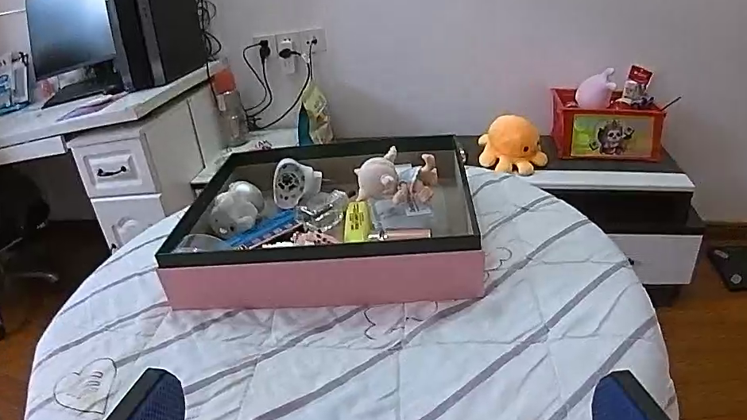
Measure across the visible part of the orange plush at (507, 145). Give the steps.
Actual size ~ 16.2 cm
Opposite edges: (481, 145), (539, 145)
Size in pixels = 539 - 481 = 58 px
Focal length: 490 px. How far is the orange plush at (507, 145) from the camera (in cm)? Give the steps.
Distance from the camera = focal length * actual size / size in pixels = 490 * 16.2 / 58 = 136.9 cm
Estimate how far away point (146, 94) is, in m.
1.264
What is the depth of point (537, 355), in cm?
33.1
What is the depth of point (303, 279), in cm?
39.6
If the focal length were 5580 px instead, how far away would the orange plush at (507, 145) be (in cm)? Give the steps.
Distance from the camera = focal length * actual size / size in pixels = 5580 * 16.2 / 58 = 1558.6 cm
